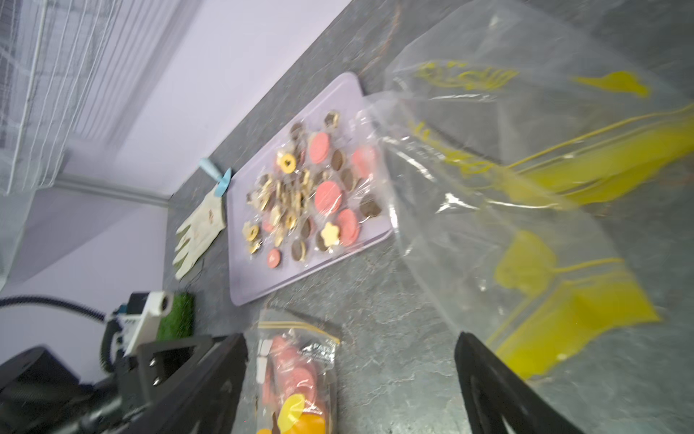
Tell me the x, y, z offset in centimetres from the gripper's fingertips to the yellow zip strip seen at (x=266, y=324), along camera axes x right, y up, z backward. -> -14.1, -13.1, -32.0
